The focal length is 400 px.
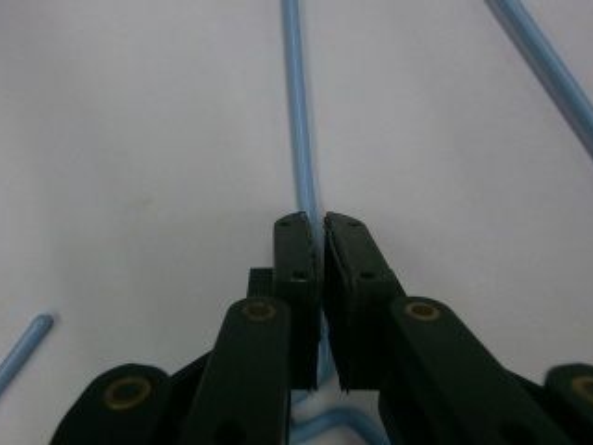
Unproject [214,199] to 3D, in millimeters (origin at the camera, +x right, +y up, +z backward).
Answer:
(-23, 7, -114)

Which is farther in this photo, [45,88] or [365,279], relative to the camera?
[45,88]

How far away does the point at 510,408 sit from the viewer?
47 millimetres

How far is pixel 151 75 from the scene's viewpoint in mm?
120

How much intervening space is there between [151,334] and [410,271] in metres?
0.072

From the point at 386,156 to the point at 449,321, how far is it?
0.063 metres

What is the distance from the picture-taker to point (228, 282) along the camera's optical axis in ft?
0.360

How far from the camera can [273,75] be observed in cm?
12.0

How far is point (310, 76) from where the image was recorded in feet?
0.393

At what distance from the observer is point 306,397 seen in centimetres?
9.3

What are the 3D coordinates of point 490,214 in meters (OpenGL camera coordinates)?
(0.054, 0.002, -0.113)

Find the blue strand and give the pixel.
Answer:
(299, 139)

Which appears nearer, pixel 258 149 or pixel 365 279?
pixel 365 279

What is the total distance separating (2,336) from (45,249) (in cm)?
2.6

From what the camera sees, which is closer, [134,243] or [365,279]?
[365,279]

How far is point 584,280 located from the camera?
0.361 feet

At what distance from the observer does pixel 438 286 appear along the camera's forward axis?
110 mm
